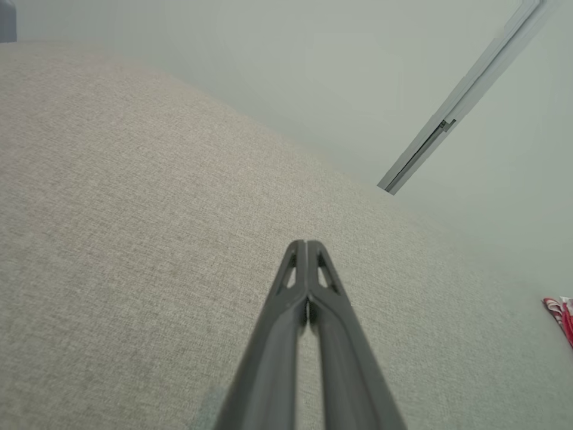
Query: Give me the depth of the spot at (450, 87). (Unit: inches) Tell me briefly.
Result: The depth of the spot at (450, 87) is 26.4 in.
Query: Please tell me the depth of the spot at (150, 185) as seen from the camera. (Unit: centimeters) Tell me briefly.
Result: The spot at (150, 185) is at a depth of 23.9 cm.
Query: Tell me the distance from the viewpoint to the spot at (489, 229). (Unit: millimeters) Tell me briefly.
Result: From the lens, the spot at (489, 229) is about 865 mm away.
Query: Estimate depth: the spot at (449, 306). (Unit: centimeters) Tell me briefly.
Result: From the lens, the spot at (449, 306) is about 29.9 cm away.
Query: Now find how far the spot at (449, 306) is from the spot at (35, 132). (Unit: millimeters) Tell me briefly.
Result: The spot at (449, 306) lies at a distance from the spot at (35, 132) of about 403 mm.
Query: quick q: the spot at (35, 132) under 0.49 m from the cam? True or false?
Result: True.
